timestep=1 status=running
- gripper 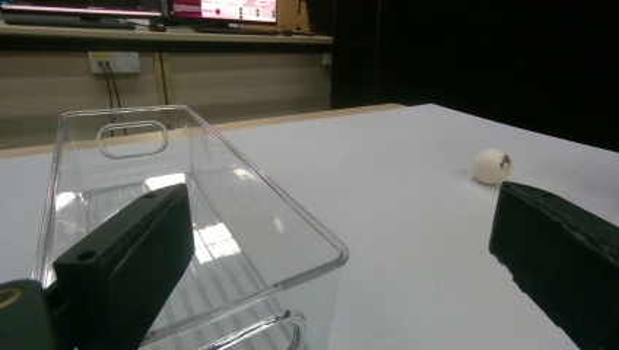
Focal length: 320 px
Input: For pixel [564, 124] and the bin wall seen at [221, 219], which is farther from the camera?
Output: pixel [564, 124]
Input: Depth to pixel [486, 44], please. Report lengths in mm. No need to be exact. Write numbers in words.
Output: nine hundred eighty millimetres
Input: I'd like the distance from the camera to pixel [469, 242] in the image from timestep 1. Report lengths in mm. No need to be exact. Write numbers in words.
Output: two hundred sixty millimetres
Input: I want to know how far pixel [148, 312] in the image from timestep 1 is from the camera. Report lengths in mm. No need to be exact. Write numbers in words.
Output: sixty-five millimetres
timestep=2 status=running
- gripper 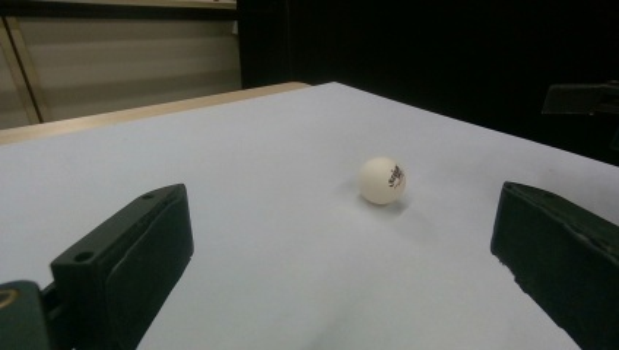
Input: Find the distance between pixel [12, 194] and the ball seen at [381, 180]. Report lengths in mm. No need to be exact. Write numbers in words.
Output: two hundred eighty-three millimetres
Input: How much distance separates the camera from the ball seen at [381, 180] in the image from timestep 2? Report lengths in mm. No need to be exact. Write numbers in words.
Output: two hundred forty-nine millimetres
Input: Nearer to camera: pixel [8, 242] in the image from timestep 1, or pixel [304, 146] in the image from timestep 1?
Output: pixel [8, 242] in the image from timestep 1
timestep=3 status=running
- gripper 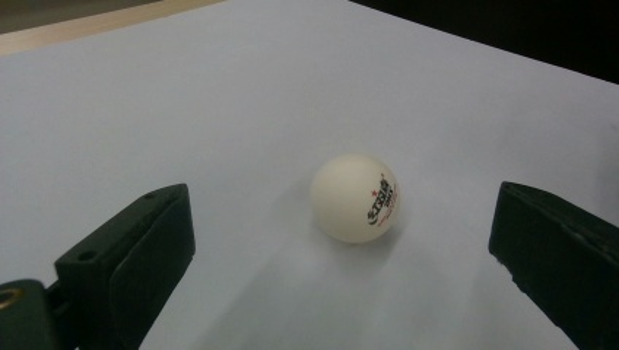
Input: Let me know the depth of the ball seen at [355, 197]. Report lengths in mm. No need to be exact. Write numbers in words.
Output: one hundred twenty-five millimetres
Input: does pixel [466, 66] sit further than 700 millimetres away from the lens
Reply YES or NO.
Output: NO
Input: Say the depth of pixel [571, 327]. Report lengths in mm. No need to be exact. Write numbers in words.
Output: sixty millimetres
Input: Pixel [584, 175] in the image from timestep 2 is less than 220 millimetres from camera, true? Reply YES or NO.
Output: NO
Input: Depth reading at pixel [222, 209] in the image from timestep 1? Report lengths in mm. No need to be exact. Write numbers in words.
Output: two hundred fifty-nine millimetres
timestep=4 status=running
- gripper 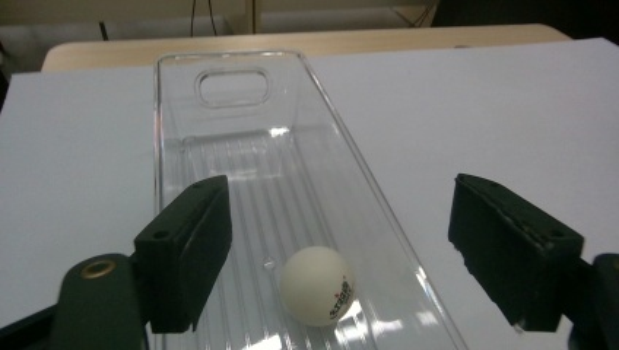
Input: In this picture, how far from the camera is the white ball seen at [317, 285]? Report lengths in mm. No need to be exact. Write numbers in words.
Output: one hundred fifty-nine millimetres
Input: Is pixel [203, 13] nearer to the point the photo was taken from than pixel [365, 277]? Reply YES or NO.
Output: NO
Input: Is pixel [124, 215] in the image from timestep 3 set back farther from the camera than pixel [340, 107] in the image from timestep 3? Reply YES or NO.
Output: NO
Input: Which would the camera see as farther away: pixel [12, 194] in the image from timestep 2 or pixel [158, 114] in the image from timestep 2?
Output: pixel [158, 114] in the image from timestep 2
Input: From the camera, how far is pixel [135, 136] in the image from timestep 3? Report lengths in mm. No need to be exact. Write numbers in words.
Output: one hundred ninety-one millimetres
